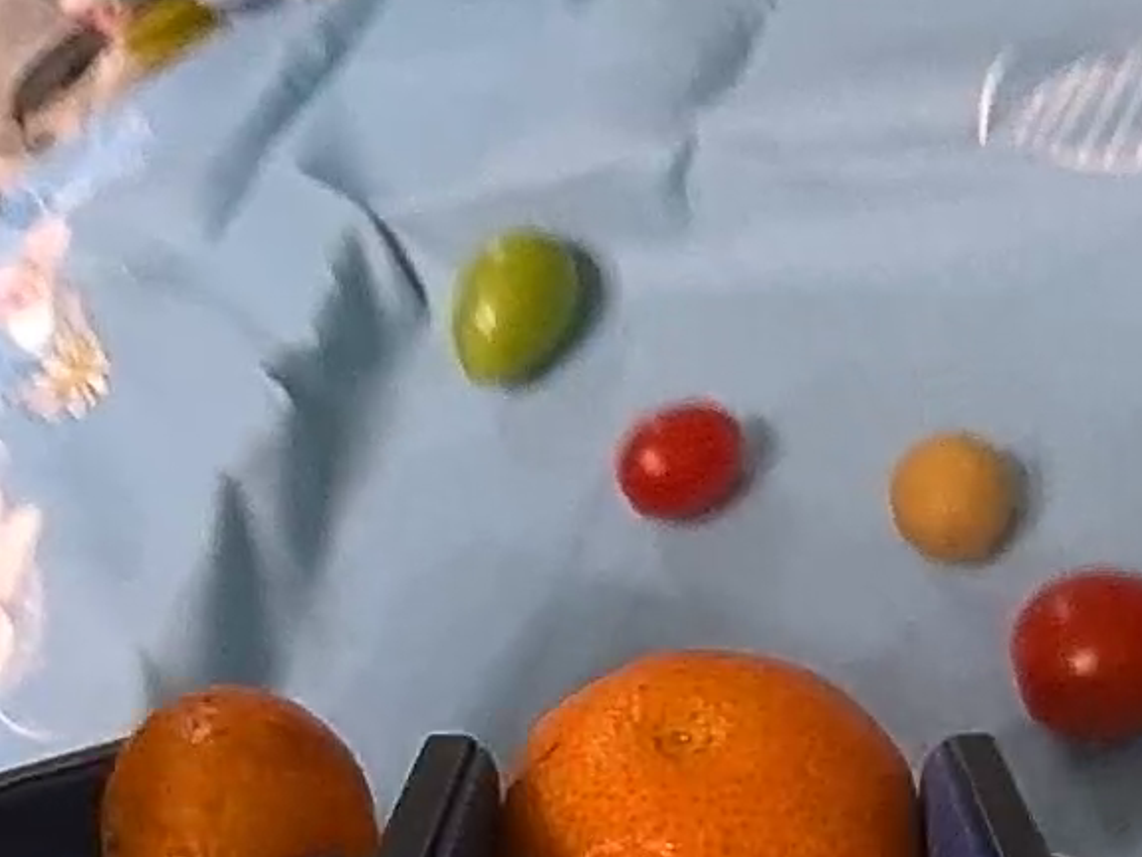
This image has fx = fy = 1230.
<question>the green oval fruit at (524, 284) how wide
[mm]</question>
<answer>The green oval fruit at (524, 284) is roughly 34 millimeters across.</answer>
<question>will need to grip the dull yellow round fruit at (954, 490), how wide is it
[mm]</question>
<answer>The true width of the dull yellow round fruit at (954, 490) is 26 millimeters.</answer>
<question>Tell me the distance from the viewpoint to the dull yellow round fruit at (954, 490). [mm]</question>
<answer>The dull yellow round fruit at (954, 490) is at a depth of 235 millimeters.</answer>
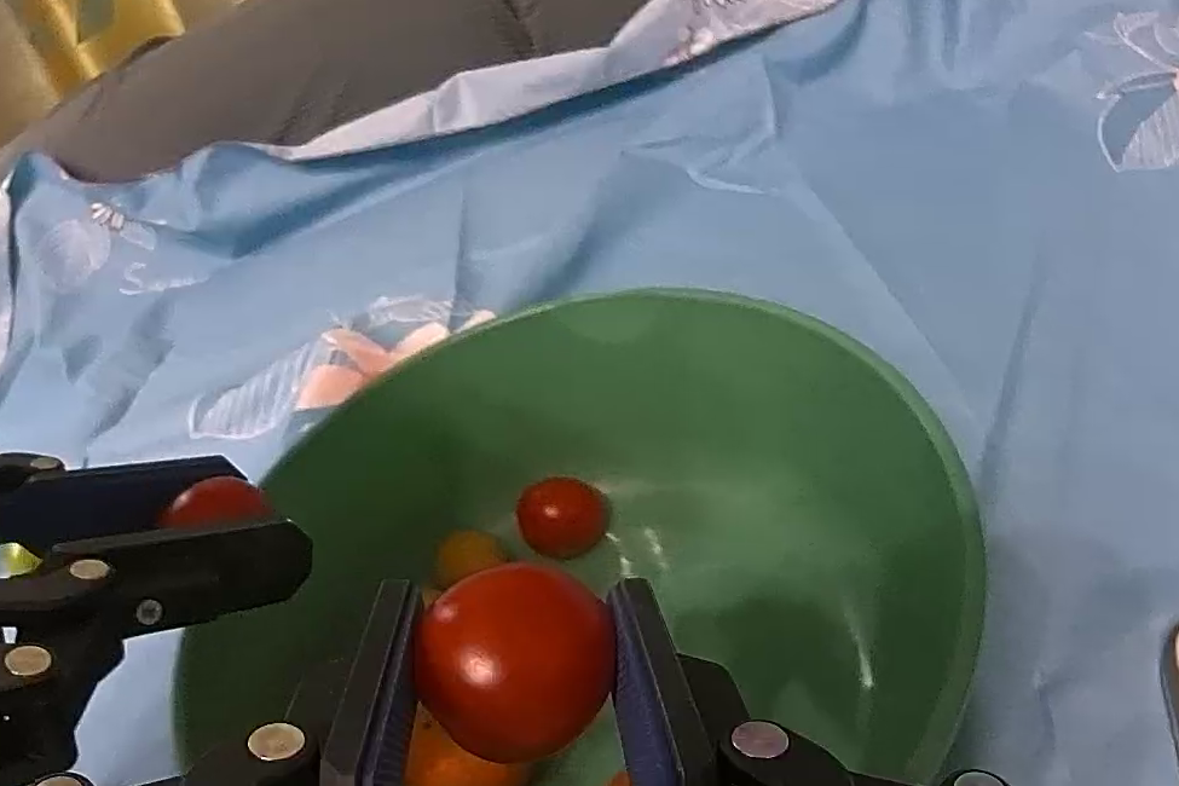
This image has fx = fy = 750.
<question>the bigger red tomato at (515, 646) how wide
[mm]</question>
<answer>The bigger red tomato at (515, 646) is roughly 30 millimeters across.</answer>
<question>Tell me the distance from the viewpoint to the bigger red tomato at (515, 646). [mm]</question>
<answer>The bigger red tomato at (515, 646) is at a depth of 101 millimeters.</answer>
